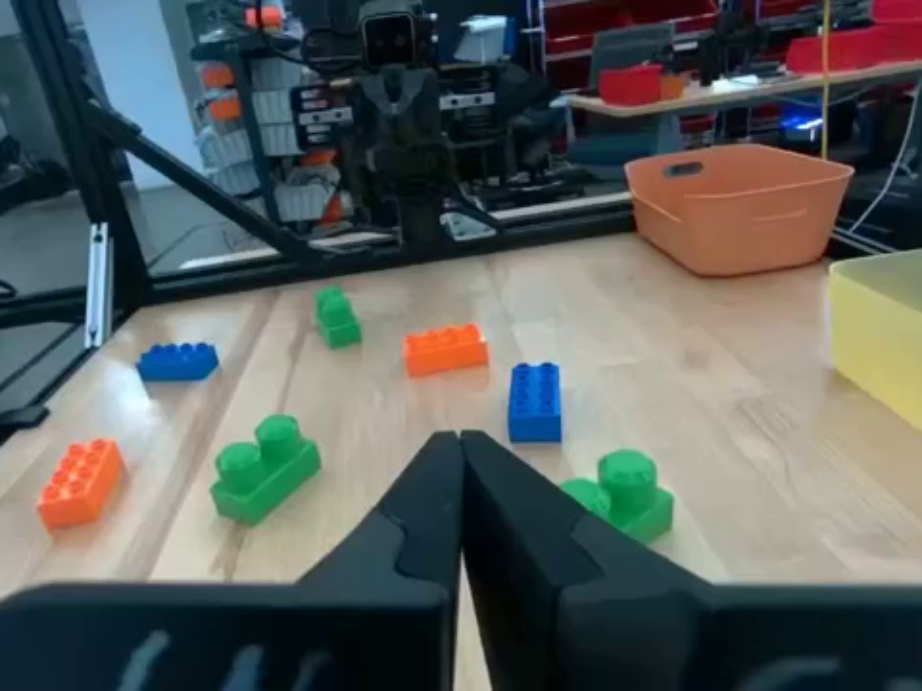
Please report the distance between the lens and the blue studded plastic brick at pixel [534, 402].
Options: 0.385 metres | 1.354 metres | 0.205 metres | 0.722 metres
0.385 metres

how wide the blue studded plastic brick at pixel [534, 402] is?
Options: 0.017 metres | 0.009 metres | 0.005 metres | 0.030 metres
0.030 metres

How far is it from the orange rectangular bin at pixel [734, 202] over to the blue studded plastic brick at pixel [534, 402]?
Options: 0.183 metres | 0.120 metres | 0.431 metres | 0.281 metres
0.281 metres

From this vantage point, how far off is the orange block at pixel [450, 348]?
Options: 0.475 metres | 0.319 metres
0.475 metres

